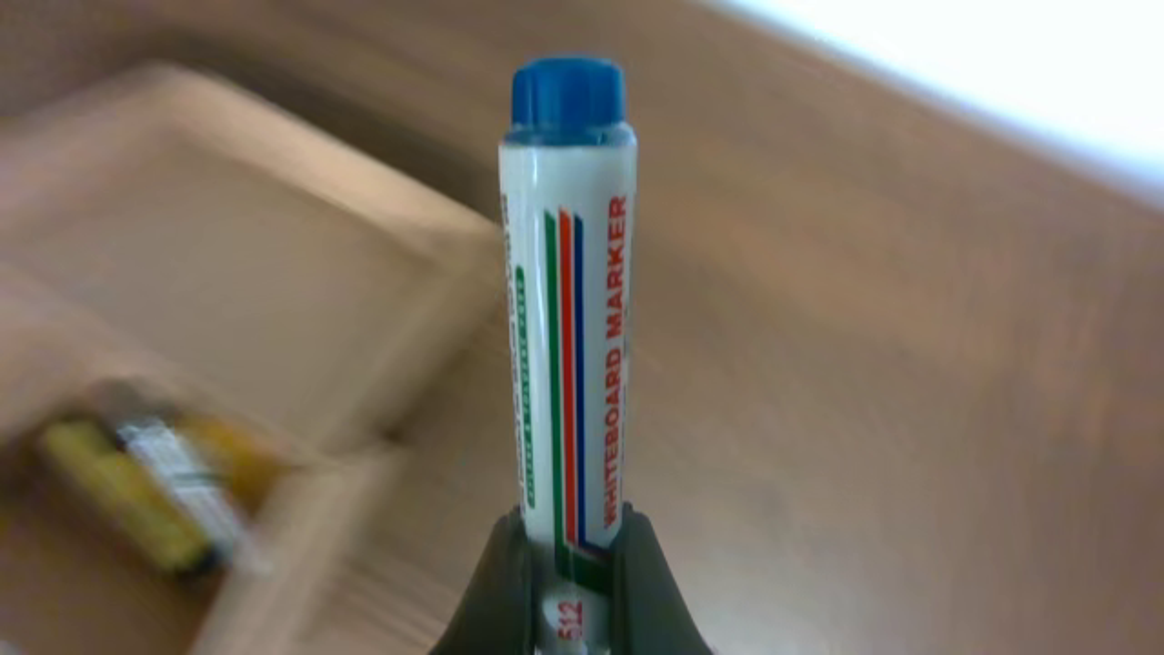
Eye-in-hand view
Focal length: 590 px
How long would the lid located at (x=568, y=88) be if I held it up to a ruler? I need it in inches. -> Roughly 0.5 inches
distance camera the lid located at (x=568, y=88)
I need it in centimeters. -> Roughly 6.2 centimeters
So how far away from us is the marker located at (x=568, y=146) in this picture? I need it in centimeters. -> Roughly 6.1 centimeters
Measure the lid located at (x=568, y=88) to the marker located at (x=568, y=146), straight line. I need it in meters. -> Roughly 0.006 meters
